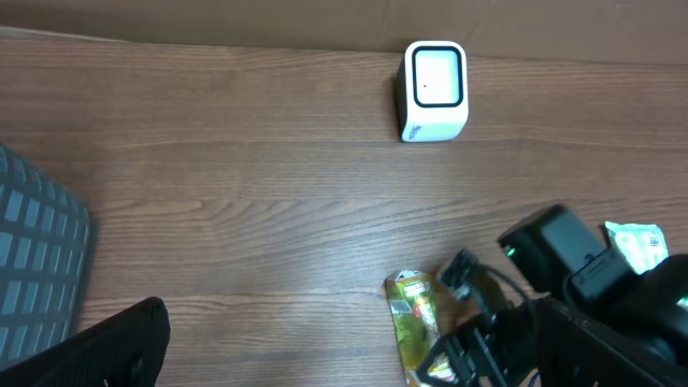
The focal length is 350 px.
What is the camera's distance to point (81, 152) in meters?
0.470

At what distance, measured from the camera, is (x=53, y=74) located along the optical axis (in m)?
0.498

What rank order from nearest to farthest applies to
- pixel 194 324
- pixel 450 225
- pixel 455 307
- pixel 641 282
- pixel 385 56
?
1. pixel 641 282
2. pixel 194 324
3. pixel 455 307
4. pixel 450 225
5. pixel 385 56

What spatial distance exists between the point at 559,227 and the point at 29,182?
0.456 m

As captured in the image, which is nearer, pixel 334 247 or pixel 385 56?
pixel 334 247

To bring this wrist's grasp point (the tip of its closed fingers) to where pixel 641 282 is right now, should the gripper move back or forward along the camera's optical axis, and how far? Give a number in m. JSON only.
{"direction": "forward", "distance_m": 0.157}

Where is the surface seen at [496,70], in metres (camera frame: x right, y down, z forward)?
(0.256, -0.212, 0.594)

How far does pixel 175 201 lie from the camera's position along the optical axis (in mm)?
465

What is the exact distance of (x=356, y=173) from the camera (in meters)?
0.507

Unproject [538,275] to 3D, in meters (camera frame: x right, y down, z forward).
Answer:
(0.163, 0.069, 0.295)

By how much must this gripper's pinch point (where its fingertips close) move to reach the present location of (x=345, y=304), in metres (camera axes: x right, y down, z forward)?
(0.000, 0.109, 0.356)

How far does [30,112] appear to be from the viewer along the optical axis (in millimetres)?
478

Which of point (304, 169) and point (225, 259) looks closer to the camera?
point (225, 259)

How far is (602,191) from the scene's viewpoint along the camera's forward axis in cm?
54.7

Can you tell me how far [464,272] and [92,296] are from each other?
441 mm

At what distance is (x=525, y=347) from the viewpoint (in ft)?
1.020

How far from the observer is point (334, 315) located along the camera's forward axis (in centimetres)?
44.5

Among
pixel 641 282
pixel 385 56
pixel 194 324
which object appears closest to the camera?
pixel 641 282

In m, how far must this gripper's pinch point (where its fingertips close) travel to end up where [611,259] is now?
0.276

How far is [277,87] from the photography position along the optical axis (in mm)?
535

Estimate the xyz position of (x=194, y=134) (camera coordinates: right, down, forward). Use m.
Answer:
(-0.217, -0.085, 0.496)

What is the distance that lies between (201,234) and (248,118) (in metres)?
0.180

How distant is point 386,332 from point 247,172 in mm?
445

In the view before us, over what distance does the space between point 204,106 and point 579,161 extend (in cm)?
59.2

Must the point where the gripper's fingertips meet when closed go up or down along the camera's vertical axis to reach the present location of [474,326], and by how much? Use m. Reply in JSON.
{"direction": "down", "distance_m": 0.096}

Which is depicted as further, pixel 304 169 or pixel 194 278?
pixel 304 169

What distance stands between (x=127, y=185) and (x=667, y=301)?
22.12 inches
